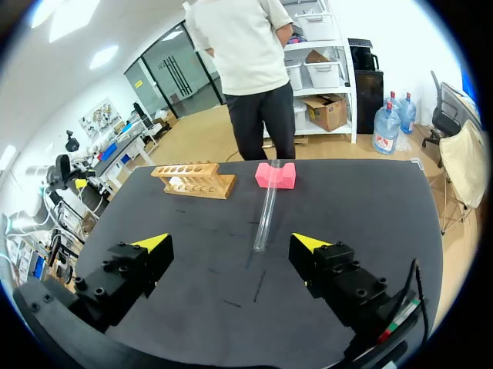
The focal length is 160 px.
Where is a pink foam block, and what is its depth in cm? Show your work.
Pixel: (285, 176)
Edge pixels: (255, 176), (295, 176)
Apparent size = 295 - 255 = 40 px
Physical size ≈ 8.5 cm
Distance from the camera = focal length * physical size / apparent size = 160 * 8.5 / 40 = 34.0 cm
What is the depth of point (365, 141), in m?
1.225
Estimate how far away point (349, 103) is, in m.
1.162
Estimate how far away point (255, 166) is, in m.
0.429
